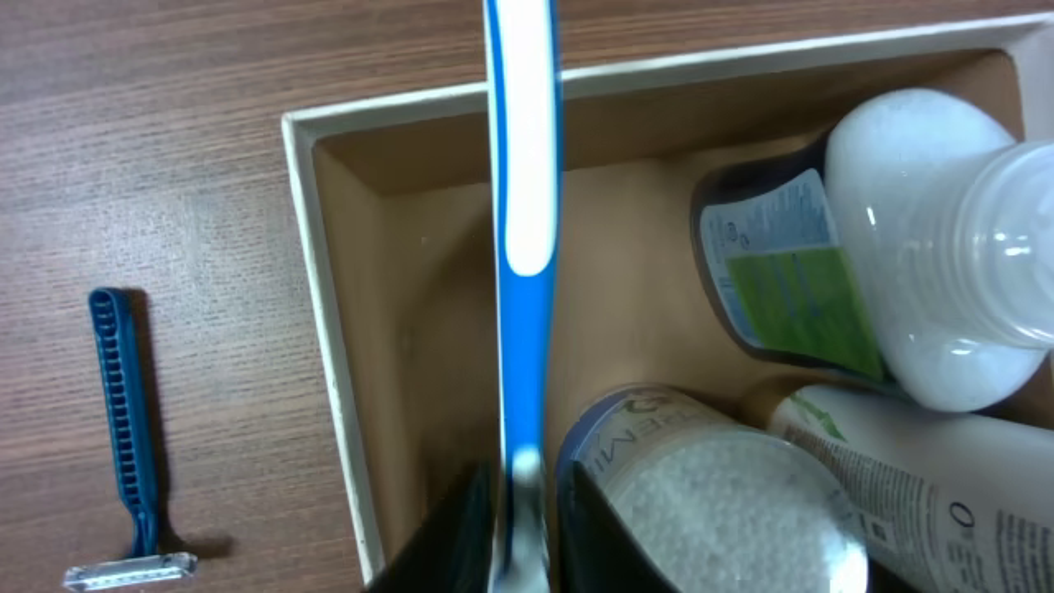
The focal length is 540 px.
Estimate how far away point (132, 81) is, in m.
0.21
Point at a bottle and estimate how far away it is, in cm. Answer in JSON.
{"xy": [876, 254], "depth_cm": 12.3}
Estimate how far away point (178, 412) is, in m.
0.21
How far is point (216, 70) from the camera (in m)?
0.21
